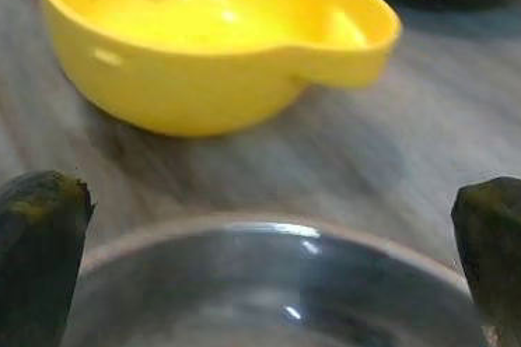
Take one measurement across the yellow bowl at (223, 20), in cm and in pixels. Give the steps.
Physical span ≈ 11.1 cm
Opposite edges: (45, 13), (399, 27)
Span in the image = sqrt((399 - 45)^2 + (27 - 13)^2) = 354 px
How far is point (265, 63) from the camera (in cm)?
16.3
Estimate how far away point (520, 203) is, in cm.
8.3
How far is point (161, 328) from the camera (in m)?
0.15
